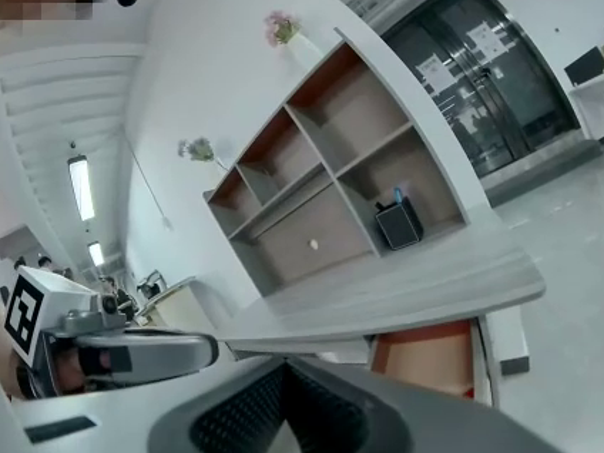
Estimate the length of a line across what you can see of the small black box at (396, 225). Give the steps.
Actual span ≈ 9.3 cm
Endpoints: (383, 232), (417, 216)
Span in pixels = √((417 - 383)² + (232 - 216)²) = 38 px
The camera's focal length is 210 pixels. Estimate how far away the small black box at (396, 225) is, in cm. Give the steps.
Depth = focal length · actual span / span in pixels = 210 · 9.3 / 38 = 51.4 cm
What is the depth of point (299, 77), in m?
0.58
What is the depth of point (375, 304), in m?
0.35
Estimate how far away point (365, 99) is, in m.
0.49
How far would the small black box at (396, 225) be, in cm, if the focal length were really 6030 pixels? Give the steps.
Depth = focal length · actual span / span in pixels = 6030 · 9.3 / 38 = 1475.8 cm
